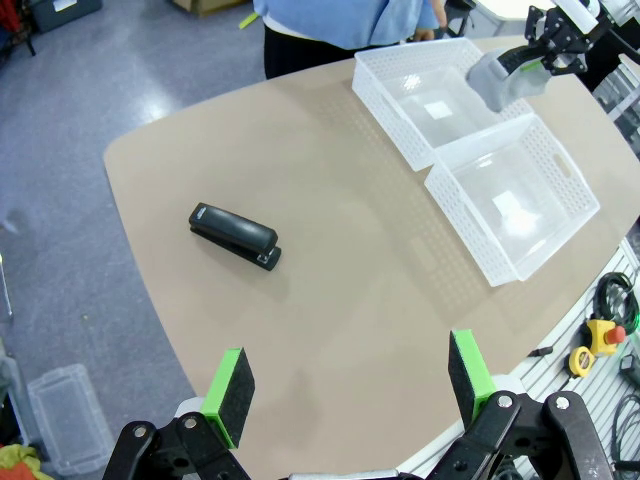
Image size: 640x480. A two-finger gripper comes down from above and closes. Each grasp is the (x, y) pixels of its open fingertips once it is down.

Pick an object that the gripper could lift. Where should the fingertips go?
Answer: [[204, 251], [267, 219]]

